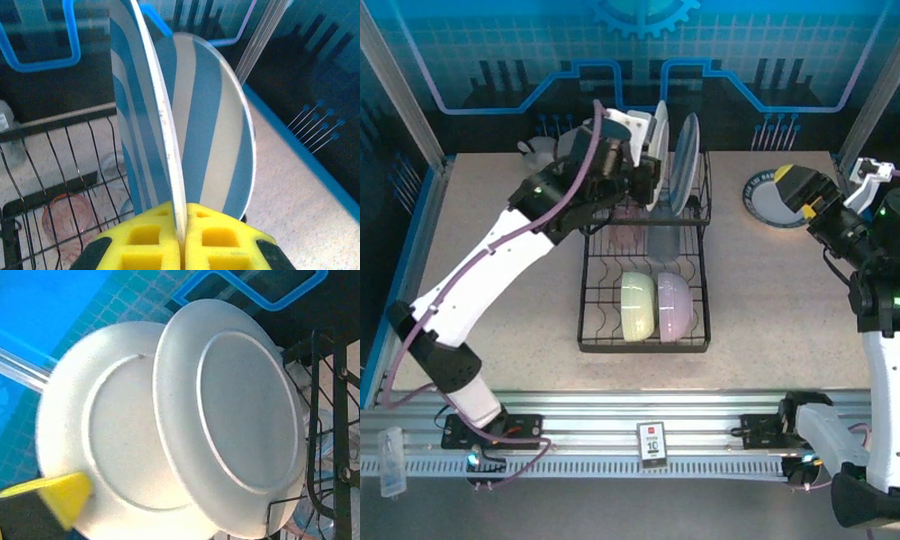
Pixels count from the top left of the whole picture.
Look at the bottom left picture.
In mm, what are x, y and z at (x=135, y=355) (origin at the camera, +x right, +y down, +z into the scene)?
(-35, -39, 315)

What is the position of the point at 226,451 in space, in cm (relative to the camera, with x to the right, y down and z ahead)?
(3.3, 3.3, 28.8)

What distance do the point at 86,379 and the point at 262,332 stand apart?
166 mm

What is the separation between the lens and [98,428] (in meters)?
0.31

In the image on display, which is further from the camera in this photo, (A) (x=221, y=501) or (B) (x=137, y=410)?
(B) (x=137, y=410)

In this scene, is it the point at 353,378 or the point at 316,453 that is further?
the point at 353,378

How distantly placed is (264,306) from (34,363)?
580 mm

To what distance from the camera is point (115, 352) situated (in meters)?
0.32

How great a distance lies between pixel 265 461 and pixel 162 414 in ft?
0.34

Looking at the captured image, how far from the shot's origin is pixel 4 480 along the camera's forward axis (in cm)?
88.3

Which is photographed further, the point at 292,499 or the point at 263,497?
the point at 292,499

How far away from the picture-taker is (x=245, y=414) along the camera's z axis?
0.32 meters

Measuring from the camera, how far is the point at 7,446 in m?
0.91

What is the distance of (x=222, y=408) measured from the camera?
0.974 ft

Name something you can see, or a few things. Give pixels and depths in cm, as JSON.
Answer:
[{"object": "held plate", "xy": [109, 455], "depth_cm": 30.5}]

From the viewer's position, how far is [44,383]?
3.217ft

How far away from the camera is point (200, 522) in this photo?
0.986 feet

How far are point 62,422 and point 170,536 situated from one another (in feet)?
0.38
